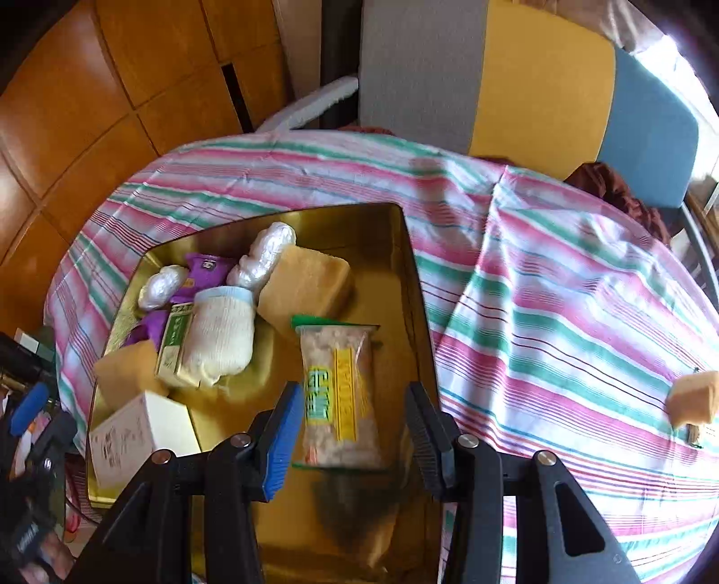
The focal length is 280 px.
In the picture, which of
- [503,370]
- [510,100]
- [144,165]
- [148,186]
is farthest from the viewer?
[144,165]

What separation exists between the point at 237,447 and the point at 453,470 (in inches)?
2.52

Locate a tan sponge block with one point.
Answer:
(691, 397)

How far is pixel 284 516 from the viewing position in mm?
154

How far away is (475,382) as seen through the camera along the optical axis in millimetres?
184

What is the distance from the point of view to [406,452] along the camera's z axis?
0.555 ft

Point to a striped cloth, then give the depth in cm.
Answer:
(562, 315), 19.8 cm

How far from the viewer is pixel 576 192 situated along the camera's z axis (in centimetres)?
28.8

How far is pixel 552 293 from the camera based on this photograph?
211 millimetres

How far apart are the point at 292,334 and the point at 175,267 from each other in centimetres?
16.6

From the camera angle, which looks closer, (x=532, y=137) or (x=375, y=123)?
(x=532, y=137)

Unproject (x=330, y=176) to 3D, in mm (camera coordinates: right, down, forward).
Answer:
(-30, -177, 325)

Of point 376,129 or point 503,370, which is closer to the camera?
point 503,370

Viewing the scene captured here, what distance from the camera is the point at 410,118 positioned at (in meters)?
0.68

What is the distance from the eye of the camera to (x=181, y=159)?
0.46m

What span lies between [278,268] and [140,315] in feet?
0.54

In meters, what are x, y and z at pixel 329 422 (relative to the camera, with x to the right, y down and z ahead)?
(-0.014, 0.065, 0.155)

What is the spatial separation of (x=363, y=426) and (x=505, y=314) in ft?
0.46

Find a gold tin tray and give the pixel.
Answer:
[406,270]

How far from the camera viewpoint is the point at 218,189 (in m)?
0.36
